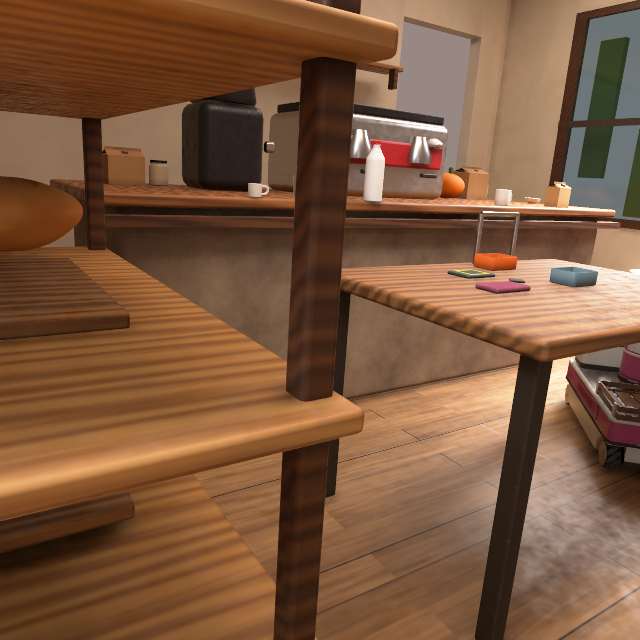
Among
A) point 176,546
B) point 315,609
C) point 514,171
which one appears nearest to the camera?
point 315,609

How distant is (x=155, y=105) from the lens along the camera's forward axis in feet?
3.867

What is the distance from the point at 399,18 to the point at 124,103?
4979mm

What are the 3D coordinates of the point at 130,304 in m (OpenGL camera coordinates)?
(-0.379, 0.031, -1.103)

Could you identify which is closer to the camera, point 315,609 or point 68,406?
point 68,406

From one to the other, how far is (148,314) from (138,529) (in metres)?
0.410

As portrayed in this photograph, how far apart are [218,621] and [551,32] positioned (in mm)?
6462

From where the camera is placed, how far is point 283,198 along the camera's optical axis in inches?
94.68

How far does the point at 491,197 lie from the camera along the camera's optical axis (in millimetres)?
6517

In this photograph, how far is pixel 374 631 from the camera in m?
1.461

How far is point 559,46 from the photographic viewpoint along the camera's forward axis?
5636mm

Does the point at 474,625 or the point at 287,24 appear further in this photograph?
the point at 474,625

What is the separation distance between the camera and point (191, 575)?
3.089ft

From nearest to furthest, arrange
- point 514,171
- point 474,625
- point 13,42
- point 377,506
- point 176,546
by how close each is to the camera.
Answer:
1. point 13,42
2. point 176,546
3. point 474,625
4. point 377,506
5. point 514,171

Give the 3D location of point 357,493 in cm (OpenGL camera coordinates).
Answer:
(14.2, -65.9, -209.4)

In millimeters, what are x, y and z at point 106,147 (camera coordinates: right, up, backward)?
(-1039, 840, -2685)

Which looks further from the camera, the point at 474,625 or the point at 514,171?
the point at 514,171

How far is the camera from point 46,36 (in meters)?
0.574

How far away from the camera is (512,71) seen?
6.127m

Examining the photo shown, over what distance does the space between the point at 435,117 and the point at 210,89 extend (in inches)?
108.20

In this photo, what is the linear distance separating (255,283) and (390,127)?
53.19 inches

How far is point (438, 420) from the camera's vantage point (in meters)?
2.782

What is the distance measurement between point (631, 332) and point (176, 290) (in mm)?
1652
